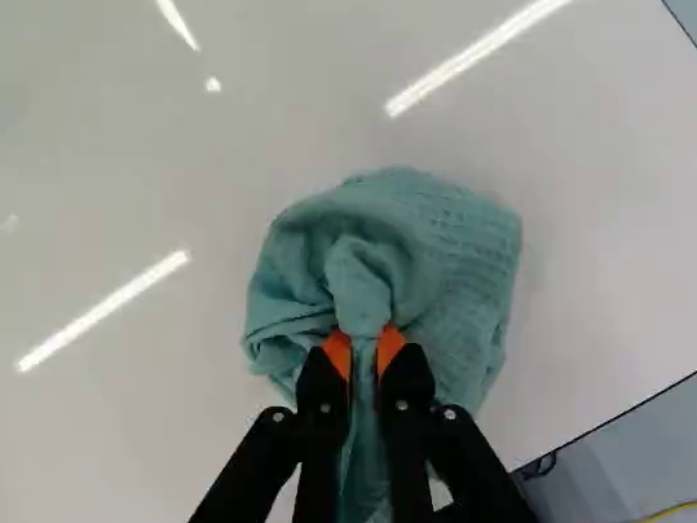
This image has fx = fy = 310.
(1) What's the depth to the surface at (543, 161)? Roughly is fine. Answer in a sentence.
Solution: The camera sees the surface at (543, 161) at a depth of 19 centimeters.
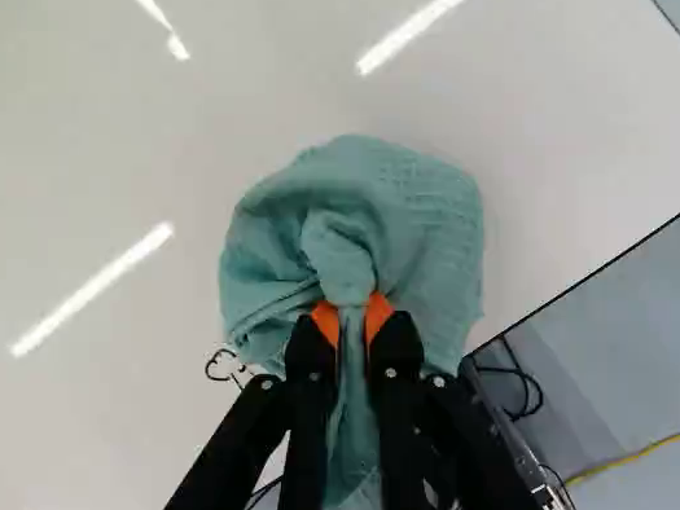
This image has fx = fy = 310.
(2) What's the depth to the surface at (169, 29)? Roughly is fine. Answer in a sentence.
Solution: The camera sees the surface at (169, 29) at a depth of 22 centimeters.
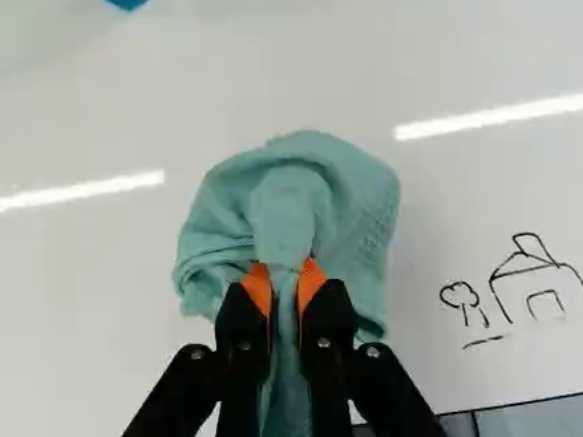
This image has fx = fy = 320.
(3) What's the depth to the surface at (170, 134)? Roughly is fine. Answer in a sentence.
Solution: The camera sees the surface at (170, 134) at a depth of 34 centimeters.
